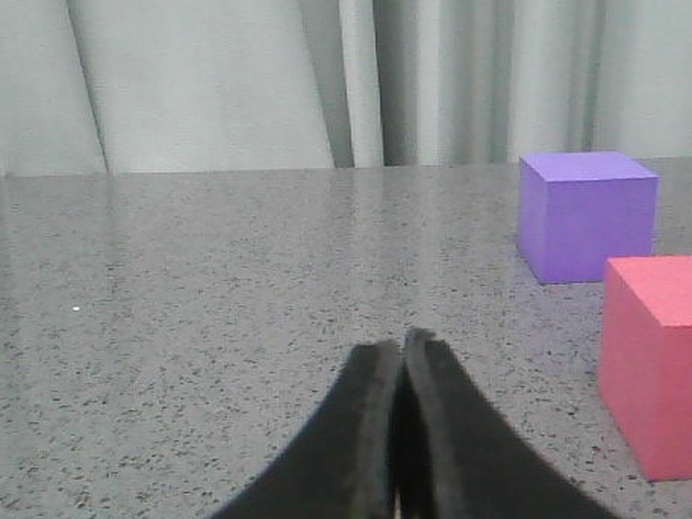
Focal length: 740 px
The distance from the camera to the surface at column 323, row 129 is 661 mm.
The range from the camera to the surface at column 180, row 34 is 628 mm.
The surface at column 629, row 235 and the surface at column 76, row 401 are 284 mm apart.
From the lens, the surface at column 76, row 401 is about 320 mm away.
